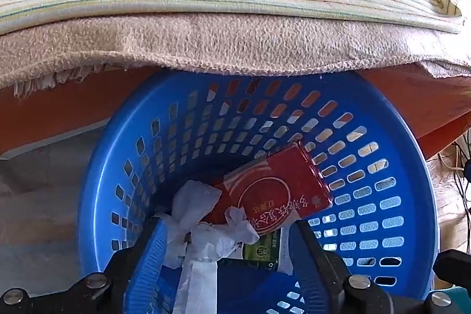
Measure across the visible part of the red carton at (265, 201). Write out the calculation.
Real size ≈ 8.1 cm
Opposite edges: (247, 163), (278, 228)
Apparent size = √((278 - 247)² + (228 - 163)²) = 72 px
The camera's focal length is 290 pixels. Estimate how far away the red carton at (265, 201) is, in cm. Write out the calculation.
Distance from the camera = focal length · real size / apparent size = 290 · 8.1 / 72 = 32.6 cm
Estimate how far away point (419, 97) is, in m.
0.259
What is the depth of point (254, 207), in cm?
32.1
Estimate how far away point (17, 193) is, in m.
0.340
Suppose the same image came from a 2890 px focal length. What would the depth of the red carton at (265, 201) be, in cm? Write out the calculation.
Distance from the camera = focal length · real size / apparent size = 2890 · 8.1 / 72 = 325.1 cm
